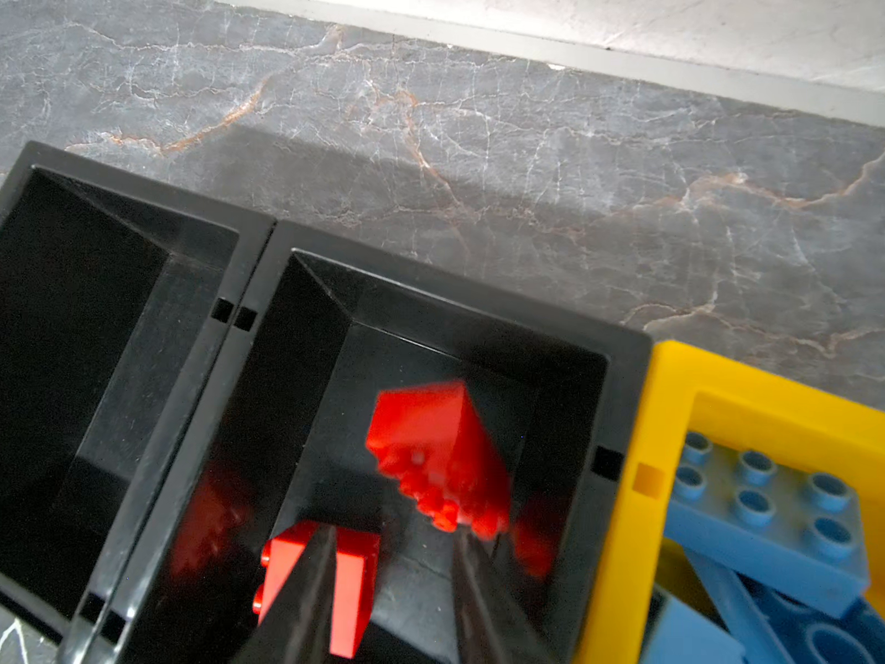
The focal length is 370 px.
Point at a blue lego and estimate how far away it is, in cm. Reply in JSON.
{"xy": [773, 519], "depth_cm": 11.0}
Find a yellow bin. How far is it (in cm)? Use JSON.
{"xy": [711, 395], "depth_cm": 9.5}
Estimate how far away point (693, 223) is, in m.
0.181
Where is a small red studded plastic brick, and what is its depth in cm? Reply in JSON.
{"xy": [430, 446], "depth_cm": 11.0}
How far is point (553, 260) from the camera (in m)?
0.188
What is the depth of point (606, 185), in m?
0.193
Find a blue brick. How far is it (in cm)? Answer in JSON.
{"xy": [681, 639], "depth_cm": 9.4}
